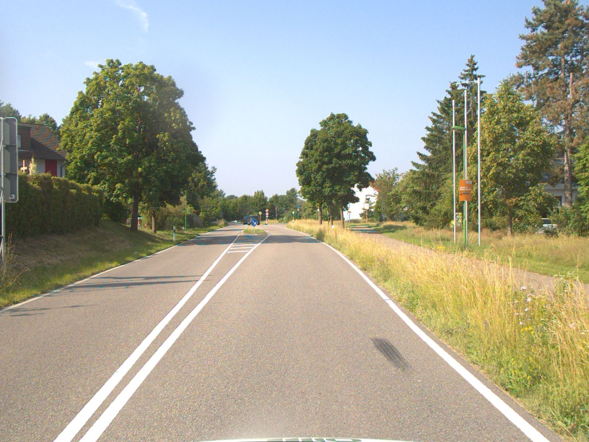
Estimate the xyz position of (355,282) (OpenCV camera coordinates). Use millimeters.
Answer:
(1471, 1408, 14313)

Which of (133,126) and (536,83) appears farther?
(536,83)

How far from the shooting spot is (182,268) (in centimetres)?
1802

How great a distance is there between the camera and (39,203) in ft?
70.2

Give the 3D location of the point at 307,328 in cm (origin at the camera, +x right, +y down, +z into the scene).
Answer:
(19, 142, 826)

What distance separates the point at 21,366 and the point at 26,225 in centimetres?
1568

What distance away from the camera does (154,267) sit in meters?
18.6

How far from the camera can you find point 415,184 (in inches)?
2626

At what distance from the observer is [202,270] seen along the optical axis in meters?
17.2

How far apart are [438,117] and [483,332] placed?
6163cm

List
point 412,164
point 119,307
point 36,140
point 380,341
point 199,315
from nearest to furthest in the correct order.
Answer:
point 380,341 → point 199,315 → point 119,307 → point 36,140 → point 412,164

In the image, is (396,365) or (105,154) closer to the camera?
(396,365)

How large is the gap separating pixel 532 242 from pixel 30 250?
1698cm

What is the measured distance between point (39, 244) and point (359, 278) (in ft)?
40.6

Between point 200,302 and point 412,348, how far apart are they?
454 centimetres

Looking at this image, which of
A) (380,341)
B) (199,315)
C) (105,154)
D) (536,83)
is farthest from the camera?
(536,83)

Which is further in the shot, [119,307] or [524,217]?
[524,217]

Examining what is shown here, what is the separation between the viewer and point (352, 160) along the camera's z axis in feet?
167

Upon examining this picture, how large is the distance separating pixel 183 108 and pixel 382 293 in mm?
30134

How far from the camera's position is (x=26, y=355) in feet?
21.8

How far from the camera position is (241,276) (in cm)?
1532

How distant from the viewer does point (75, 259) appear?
21.4 m

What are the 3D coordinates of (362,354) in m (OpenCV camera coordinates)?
(0.78, 1.44, 6.79)
